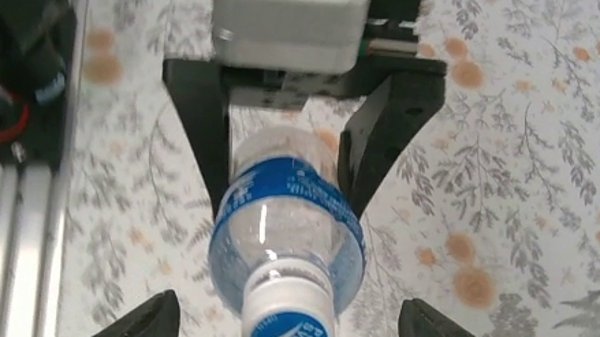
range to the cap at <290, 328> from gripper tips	0.7 inches.
